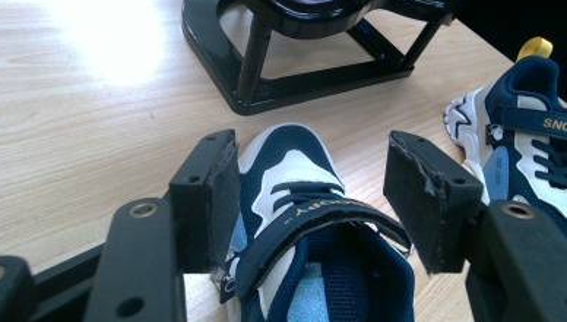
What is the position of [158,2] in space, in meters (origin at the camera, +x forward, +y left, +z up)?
(0.358, 0.140, 0.179)

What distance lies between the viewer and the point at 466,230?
77 millimetres

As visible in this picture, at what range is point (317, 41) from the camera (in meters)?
0.41

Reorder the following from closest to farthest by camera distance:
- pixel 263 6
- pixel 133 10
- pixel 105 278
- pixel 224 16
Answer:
pixel 105 278 < pixel 263 6 < pixel 133 10 < pixel 224 16

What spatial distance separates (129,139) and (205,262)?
0.623ft

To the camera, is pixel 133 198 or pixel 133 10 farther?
pixel 133 10

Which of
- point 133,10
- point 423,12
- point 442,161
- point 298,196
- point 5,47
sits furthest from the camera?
point 133,10

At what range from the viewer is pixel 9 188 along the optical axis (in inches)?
7.79

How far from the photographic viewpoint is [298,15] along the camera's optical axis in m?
0.22

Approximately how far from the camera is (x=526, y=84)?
30.0 centimetres

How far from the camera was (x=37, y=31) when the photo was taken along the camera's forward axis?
28.1 centimetres

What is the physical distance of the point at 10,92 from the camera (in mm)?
237

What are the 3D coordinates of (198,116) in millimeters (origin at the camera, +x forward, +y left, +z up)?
(274, 73, 38)

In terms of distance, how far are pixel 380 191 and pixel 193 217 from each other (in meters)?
0.23

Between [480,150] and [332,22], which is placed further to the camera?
[480,150]

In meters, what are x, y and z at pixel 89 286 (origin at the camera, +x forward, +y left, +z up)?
(0.067, 0.040, -0.026)

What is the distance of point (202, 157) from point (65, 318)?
0.05 meters

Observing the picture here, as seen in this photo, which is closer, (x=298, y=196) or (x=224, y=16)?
(x=298, y=196)

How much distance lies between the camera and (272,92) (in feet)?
0.99

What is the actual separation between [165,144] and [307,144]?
0.363 ft

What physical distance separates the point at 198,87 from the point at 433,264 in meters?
0.26

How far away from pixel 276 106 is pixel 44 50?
0.663 ft

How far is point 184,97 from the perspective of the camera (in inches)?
11.15
